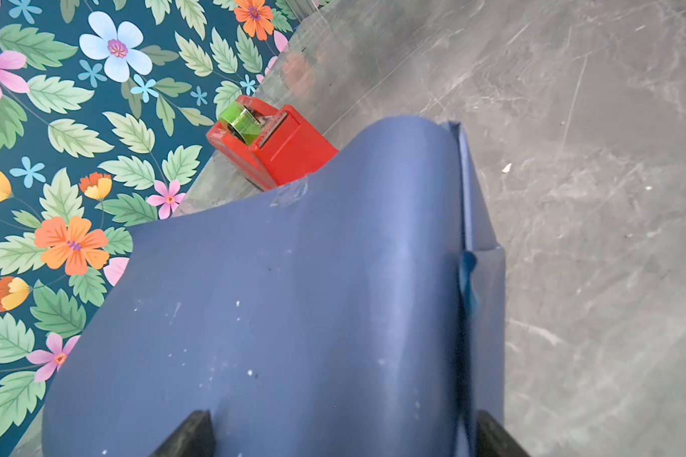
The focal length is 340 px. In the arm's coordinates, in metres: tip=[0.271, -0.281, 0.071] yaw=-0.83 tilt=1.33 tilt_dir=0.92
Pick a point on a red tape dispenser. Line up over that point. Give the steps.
Red tape dispenser: pixel (266, 140)
Spot straight below the gripper: (339, 433)
Error right in the image ≈ -0.055 m
Error up in the image ≈ 0.193 m
Image right, in the arm's axes = (cos(yaw), sin(yaw)) = (cos(-0.83), sin(-0.83)) = (0.675, -0.738)
Image up, in the arm's axes = (-sin(yaw), cos(yaw)) = (0.738, 0.675)
Move = error right × image right + error up × image up = -0.055 × (0.675, -0.738) + 0.193 × (0.738, 0.675) = (0.105, 0.171) m
Target = tip + move = (0.271, -0.281) + (0.105, 0.171) = (0.376, -0.110) m
Length of the move = √(0.105² + 0.171²) = 0.201 m
Already lined up (within 0.02 m)? 0.201 ≥ 0.02, so no
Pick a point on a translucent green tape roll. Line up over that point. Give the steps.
Translucent green tape roll: pixel (236, 116)
Spot straight below the gripper: (339, 433)
Error right in the image ≈ -0.094 m
Error up in the image ≈ 0.256 m
Image right, in the arm's axes = (cos(yaw), sin(yaw)) = (cos(-0.83), sin(-0.83)) = (0.675, -0.738)
Image up, in the arm's axes = (-sin(yaw), cos(yaw)) = (0.738, 0.675)
Move = error right × image right + error up × image up = -0.094 × (0.675, -0.738) + 0.256 × (0.738, 0.675) = (0.125, 0.242) m
Target = tip + move = (0.271, -0.281) + (0.125, 0.242) = (0.396, -0.039) m
Length of the move = √(0.125² + 0.242²) = 0.272 m
Already lined up (within 0.02 m)? 0.272 ≥ 0.02, so no
